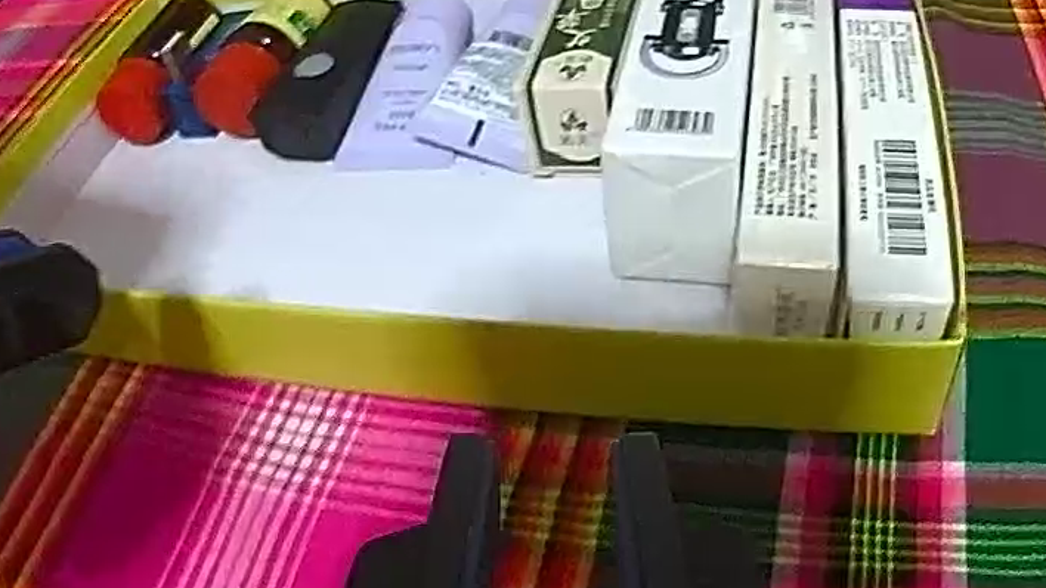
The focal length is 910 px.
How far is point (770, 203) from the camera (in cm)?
19.4
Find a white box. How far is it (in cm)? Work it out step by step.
Pixel: (671, 149)
Endpoints: (613, 100), (744, 111)
Span in the image = sqrt((744 - 613)^2 + (111 - 100)^2) = 131 px
Actual span ≈ 3.0 cm
Depth = focal length * actual span / span in the image = 910 * 3.0 / 131 = 20.8 cm
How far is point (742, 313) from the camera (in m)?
0.192
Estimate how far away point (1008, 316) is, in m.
0.204
